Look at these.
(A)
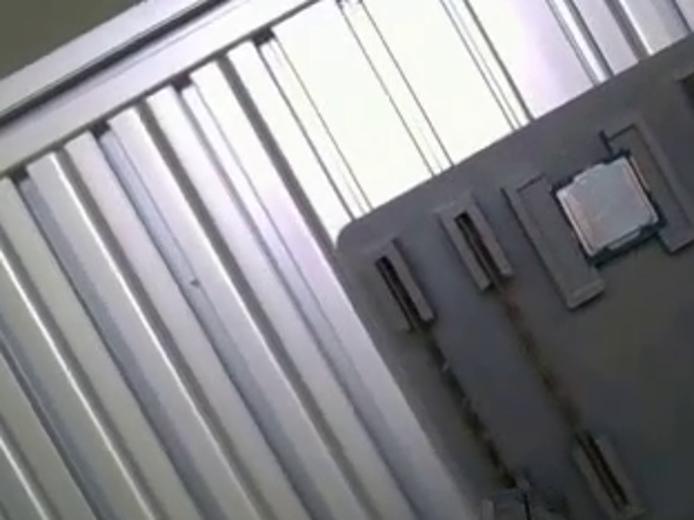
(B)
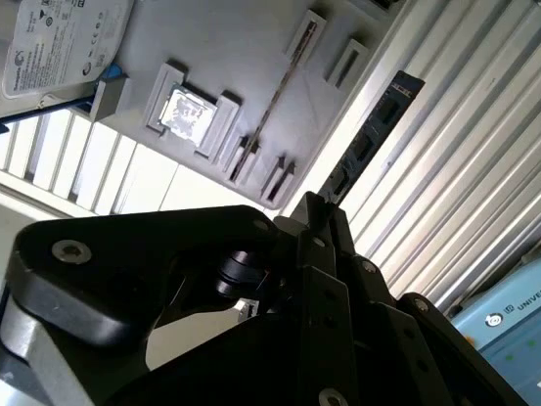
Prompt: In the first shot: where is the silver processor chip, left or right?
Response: right

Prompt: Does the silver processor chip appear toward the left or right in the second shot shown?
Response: left

